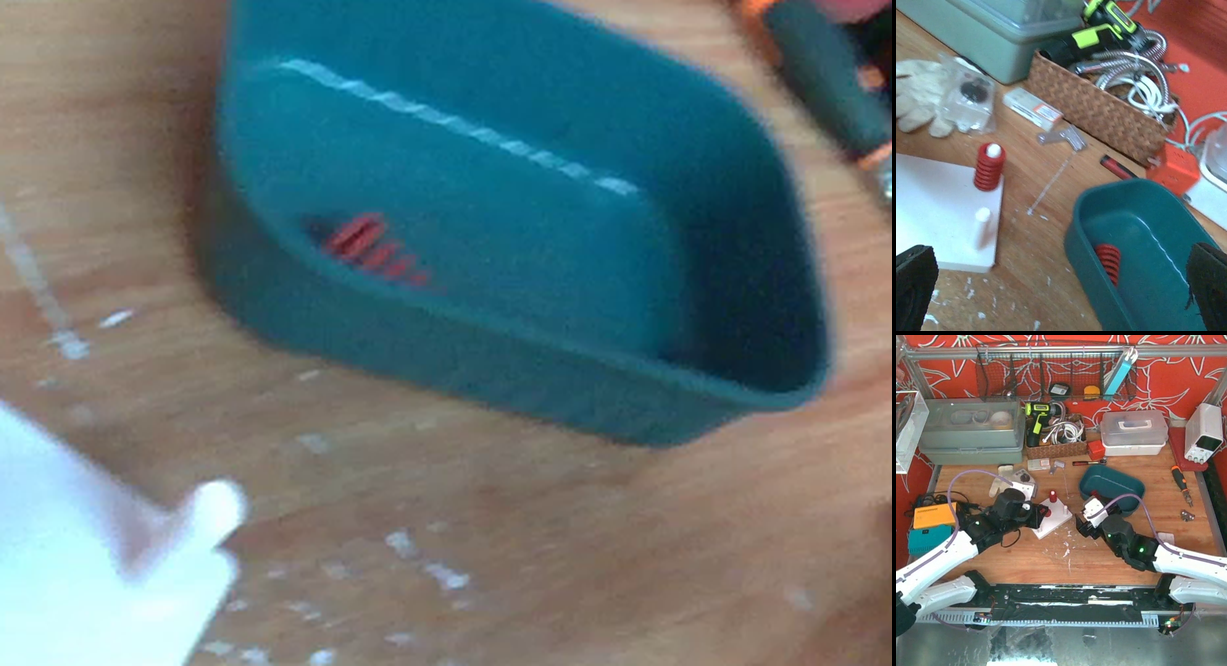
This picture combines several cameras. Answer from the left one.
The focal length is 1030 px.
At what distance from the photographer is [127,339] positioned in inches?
12.78

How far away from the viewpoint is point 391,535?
0.338 metres

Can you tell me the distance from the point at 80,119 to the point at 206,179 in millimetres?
73

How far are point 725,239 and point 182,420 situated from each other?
25.8 centimetres

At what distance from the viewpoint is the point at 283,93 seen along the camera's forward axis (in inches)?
16.25

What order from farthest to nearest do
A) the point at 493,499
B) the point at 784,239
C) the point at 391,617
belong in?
the point at 784,239 > the point at 493,499 > the point at 391,617

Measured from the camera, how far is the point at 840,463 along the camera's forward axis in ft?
1.573

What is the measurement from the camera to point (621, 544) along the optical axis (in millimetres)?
388

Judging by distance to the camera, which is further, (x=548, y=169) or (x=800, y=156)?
(x=800, y=156)

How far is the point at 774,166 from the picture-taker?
453 mm

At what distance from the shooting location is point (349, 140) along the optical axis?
0.418 meters

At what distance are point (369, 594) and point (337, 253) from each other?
117 mm

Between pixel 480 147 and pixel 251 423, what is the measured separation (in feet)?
0.598

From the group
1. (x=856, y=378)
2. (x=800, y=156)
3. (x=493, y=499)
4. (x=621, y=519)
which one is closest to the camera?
(x=493, y=499)

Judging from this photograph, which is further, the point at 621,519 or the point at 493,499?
the point at 621,519

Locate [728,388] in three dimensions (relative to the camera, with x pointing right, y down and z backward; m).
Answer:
(0.094, 0.020, -0.359)

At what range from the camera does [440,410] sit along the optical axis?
0.376 m

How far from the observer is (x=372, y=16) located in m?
0.413

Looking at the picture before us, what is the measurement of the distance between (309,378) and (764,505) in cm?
20.7

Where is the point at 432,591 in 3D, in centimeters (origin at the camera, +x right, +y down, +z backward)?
(-0.4, 8.6, -33.5)

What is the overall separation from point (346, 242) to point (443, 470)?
0.284 feet

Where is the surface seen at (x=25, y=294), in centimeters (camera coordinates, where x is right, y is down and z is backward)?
(-13.3, -1.3, -31.4)
